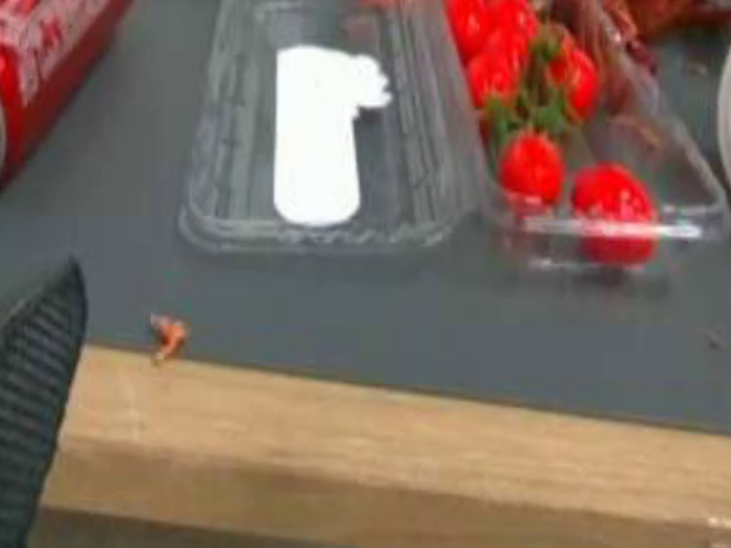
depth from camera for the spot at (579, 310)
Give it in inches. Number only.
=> 13.1
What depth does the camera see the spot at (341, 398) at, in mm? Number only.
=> 288
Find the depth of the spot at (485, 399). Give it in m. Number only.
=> 0.297
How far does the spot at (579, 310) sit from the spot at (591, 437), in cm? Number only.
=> 5.0
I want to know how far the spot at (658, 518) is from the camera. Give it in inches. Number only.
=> 11.0
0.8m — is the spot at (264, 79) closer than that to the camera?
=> Yep
